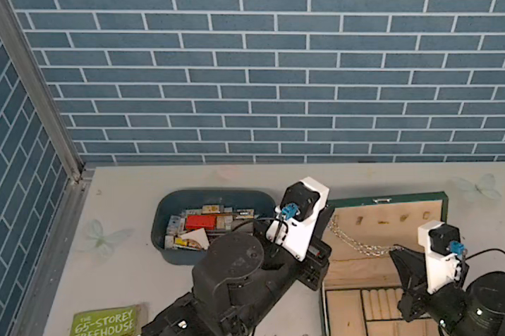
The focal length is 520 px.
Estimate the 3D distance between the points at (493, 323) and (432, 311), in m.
0.109
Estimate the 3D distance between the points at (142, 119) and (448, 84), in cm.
67.5
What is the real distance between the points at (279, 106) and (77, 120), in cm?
46.1
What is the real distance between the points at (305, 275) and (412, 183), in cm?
64.9
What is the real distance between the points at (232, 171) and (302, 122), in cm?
21.0
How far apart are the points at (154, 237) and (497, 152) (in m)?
0.819
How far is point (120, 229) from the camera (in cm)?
110.4
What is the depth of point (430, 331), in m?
0.908
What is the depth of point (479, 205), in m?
1.179
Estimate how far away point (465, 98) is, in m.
1.121
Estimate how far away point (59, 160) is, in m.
1.221
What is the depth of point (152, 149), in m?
1.244
